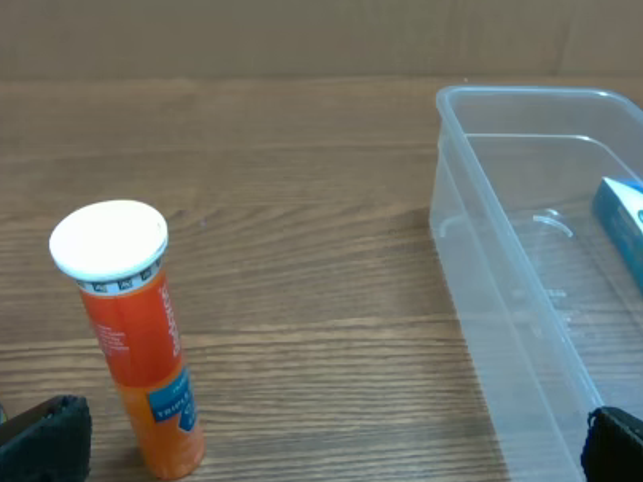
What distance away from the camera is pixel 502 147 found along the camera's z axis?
34.3 cm

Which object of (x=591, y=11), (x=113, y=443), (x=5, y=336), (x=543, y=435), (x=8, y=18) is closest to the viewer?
(x=543, y=435)

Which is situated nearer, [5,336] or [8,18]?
[5,336]

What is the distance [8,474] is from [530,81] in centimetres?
64.9

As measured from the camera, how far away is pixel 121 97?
0.533m

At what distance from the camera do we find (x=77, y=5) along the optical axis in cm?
52.0

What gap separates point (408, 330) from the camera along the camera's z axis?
0.312 m

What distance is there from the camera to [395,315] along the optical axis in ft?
1.054

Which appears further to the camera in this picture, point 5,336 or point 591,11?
point 591,11

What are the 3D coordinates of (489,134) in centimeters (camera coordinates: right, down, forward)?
(11.0, -7.0, 33.6)

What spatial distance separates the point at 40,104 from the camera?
0.517 meters

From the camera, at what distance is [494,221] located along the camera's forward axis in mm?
224

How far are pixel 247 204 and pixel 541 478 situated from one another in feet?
0.902

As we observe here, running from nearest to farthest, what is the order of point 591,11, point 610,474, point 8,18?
point 610,474 → point 8,18 → point 591,11

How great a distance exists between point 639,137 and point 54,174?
1.407 feet

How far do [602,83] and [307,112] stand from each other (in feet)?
1.206

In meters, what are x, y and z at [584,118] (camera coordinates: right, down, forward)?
(0.169, -0.079, 0.326)

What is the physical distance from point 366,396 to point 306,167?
22.7 cm

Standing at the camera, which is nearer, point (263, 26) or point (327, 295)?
point (327, 295)

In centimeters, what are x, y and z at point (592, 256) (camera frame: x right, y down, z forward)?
(19.6, 1.2, 36.6)

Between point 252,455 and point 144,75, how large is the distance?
1.512 feet

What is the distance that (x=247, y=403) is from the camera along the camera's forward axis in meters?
0.271

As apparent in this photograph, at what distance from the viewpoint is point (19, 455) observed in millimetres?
76
